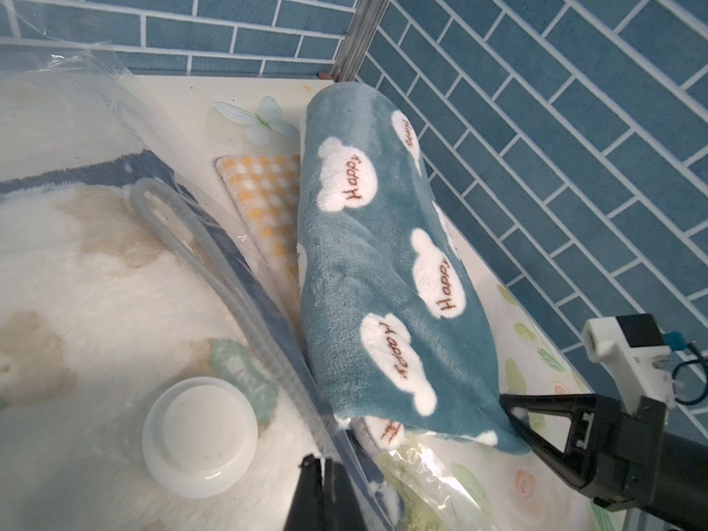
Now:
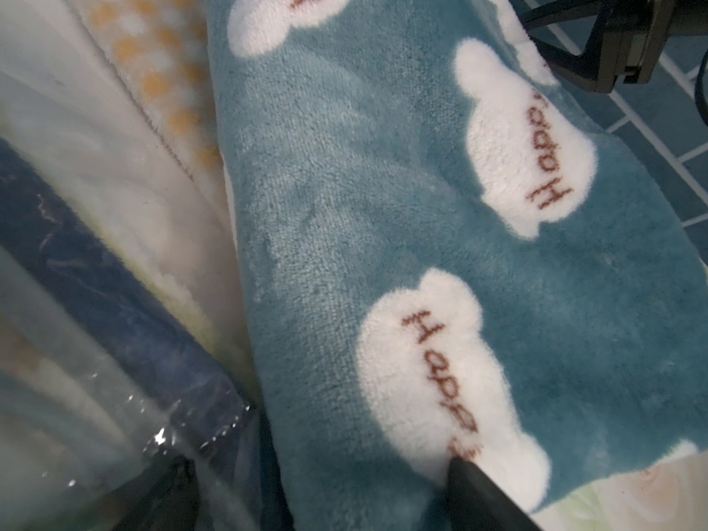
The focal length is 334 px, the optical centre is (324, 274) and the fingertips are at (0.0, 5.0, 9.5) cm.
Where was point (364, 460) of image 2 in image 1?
[360, 364]
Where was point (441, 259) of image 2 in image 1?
[395, 312]
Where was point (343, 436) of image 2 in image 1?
[353, 355]
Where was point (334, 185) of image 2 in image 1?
[354, 268]
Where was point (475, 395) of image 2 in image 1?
[408, 358]
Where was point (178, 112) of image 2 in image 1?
[265, 227]
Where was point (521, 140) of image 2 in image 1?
[436, 277]
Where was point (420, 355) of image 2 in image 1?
[385, 337]
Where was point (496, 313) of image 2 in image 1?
[416, 341]
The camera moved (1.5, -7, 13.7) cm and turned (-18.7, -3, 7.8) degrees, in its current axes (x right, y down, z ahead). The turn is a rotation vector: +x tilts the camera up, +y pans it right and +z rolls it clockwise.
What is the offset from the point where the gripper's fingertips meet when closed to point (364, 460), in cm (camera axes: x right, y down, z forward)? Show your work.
In image 1: (360, 364)
Lens distortion: small
Without the rotation = (360, 364) rotated by (18.7, 3, -7.8) degrees = (381, 247)
Disparity in y = 247 - 460 = -213 px
Pixels from centre = 247 - 274 = -27 px
Depth = (focal length * move down - pixels from centre * move ahead) / disparity = (334 * (-7) - (-27) * 13.7) / (-213) = (-2338 - (-369.9)) / (-213) = -1968.1 / (-213) = 9.2 cm
Right of the camera: about 1.1 cm
Down from the camera: about 4.8 cm
Offset = (right, down, depth) - fingertips = (1.1, 4.8, 9.2) - (0.0, 5.0, 9.5) = (1.1, -0.2, -0.3) cm
Between the fingers? yes
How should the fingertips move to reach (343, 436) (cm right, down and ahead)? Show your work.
In image 1: (353, 355)
Lens distortion: small
Without the rotation = (353, 355) rotated by (18.7, 3, -7.8) degrees = (373, 239)
Disparity in y = 239 - 436 = -197 px
Pixels from centre = 239 - 274 = -35 px
Depth = (focal length * move down - pixels from centre * move ahead) / disparity = (334 * (-7) - (-35) * 13.7) / (-197) = (-2338 - (-479.5)) / (-197) = -1858.5 / (-197) = 9.4 cm
Right of the camera: about 0.6 cm
Down from the camera: about 4.3 cm
Offset = (right, down, depth) - fingertips = (0.6, 4.3, 9.4) - (0.0, 5.0, 9.5) = (0.6, -0.7, -0.1) cm
Between the fingers? yes
